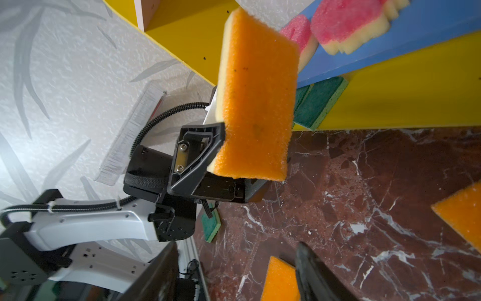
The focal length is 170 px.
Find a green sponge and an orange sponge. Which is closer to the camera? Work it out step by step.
Green sponge: at (211, 224), depth: about 56.1 cm
Orange sponge: at (259, 57), depth: about 13.1 cm
Compare the depths: 13.1 < 56.1
Closer: orange sponge
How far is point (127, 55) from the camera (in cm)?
60.8
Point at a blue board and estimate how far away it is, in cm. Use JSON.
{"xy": [430, 22], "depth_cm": 14.3}
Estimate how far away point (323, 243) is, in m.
0.28
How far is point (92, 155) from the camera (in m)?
0.62
